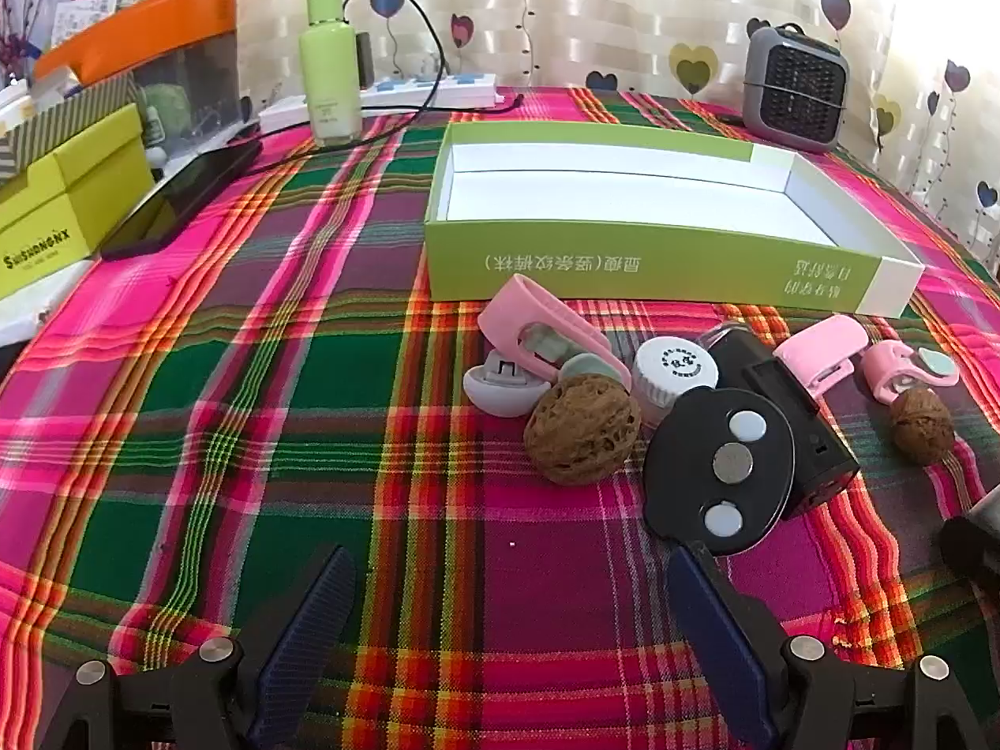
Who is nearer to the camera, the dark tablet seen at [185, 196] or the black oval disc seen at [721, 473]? black oval disc
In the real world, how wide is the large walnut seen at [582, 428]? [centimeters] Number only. 2.8
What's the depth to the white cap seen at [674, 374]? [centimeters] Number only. 13.9
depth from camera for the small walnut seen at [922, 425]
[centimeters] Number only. 12.6
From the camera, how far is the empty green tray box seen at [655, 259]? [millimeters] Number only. 173
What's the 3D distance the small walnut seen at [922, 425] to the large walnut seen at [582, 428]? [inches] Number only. 5.0
